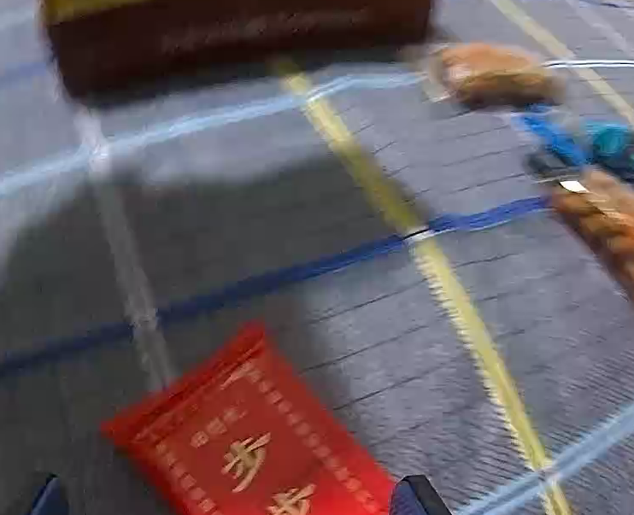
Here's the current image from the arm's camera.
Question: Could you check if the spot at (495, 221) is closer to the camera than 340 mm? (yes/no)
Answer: yes

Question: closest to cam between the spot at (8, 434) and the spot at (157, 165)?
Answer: the spot at (8, 434)

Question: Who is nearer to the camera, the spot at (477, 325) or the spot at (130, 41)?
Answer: the spot at (477, 325)

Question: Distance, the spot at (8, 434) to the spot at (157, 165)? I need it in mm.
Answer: 129 mm

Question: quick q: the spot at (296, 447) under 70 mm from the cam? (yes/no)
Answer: no

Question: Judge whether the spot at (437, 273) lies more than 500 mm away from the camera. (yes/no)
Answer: no

